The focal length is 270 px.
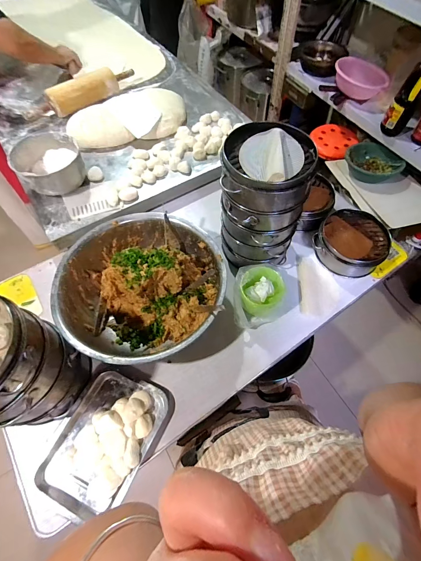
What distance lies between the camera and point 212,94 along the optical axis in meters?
1.075

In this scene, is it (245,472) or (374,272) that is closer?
(245,472)

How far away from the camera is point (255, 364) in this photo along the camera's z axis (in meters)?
0.630

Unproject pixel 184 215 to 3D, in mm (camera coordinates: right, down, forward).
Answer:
(-77, -203, 864)

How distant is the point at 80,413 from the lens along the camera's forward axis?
60.5 cm

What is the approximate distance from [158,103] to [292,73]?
43.94 inches

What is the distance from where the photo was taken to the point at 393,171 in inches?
48.66

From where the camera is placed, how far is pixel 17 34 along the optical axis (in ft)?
2.915

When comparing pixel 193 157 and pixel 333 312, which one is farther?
pixel 193 157

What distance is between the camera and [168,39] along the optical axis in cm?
223.4

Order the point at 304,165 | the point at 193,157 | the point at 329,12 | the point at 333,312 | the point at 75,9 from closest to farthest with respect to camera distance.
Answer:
1. the point at 304,165
2. the point at 333,312
3. the point at 193,157
4. the point at 75,9
5. the point at 329,12

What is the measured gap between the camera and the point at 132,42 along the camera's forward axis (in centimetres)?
122.7

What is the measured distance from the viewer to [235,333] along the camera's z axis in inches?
28.38

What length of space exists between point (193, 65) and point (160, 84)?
4.743 feet

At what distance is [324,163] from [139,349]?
52.49 inches

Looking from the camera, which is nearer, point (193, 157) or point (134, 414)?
point (134, 414)

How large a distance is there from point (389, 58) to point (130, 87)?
4.460 feet

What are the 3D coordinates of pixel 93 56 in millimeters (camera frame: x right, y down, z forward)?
(-472, -920, 1166)

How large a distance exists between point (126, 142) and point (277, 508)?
1.017 metres

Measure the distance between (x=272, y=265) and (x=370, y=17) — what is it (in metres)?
1.758

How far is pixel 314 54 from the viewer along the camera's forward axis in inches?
59.29

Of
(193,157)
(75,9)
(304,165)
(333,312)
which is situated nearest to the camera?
(304,165)

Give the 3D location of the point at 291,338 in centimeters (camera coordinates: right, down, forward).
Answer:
(20.7, 14.8, 65.9)
